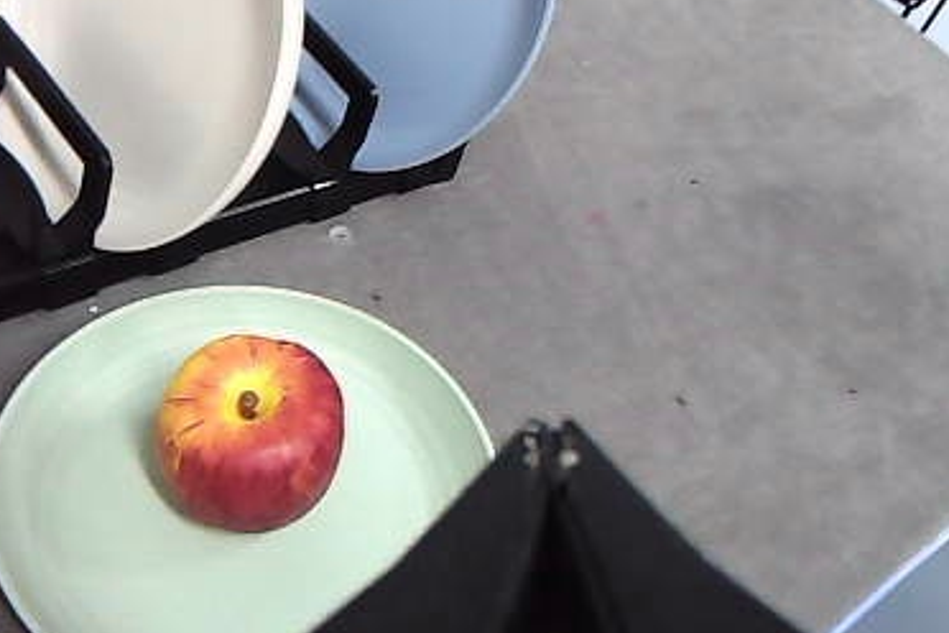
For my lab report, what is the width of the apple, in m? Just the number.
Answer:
0.070
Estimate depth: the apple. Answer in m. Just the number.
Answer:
0.441
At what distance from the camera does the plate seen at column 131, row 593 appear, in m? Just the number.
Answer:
0.434
